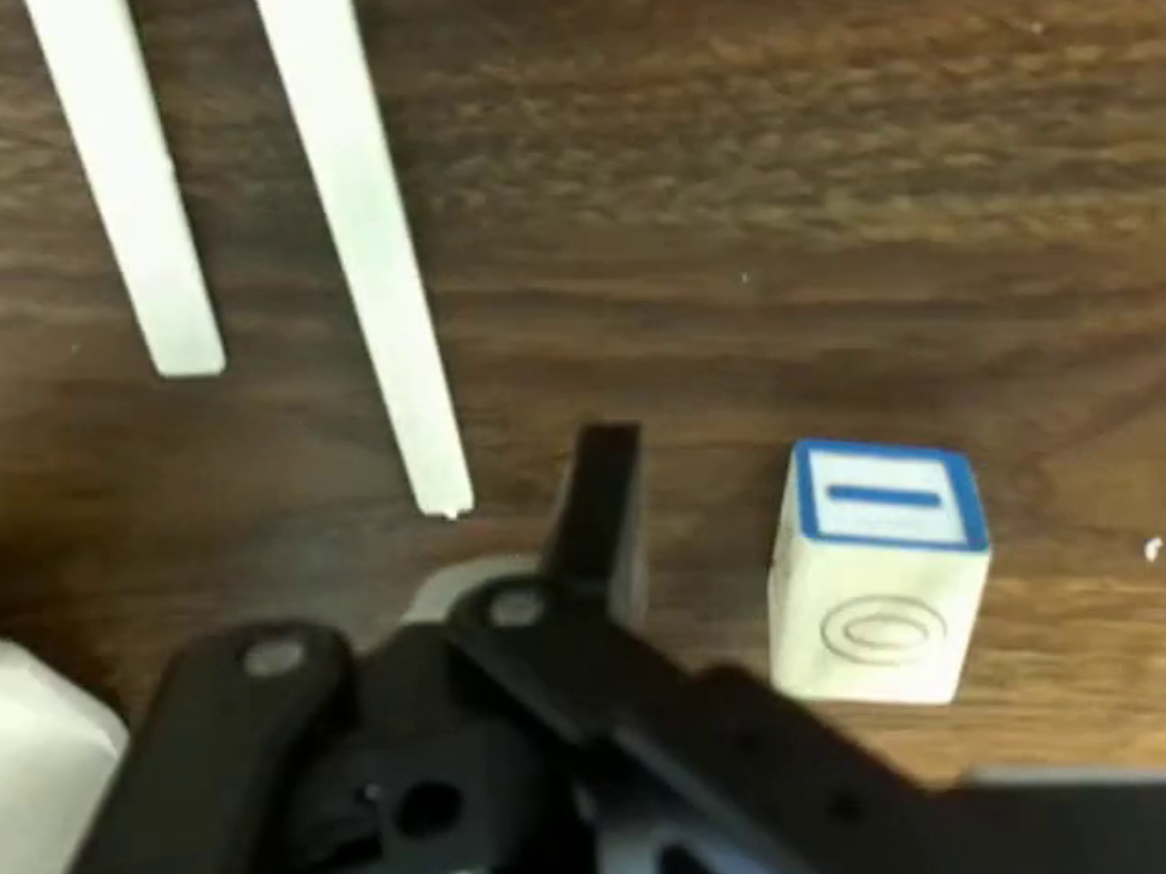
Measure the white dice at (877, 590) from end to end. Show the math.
Real size ≈ 4.0 cm
Opposite edges: (868, 699), (890, 447)
Apparent size = sqrt((890 - 868)^2 + (699 - 447)^2) = 253 px
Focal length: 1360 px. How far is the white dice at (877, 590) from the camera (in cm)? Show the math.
Distance = focal length * real size / apparent size = 1360 * 4.0 / 253 = 21.5 cm
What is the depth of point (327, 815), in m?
0.102
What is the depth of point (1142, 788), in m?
0.097
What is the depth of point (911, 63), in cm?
19.4
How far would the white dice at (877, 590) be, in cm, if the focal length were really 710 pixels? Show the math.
Distance = focal length * real size / apparent size = 710 * 4.0 / 253 = 11.2 cm
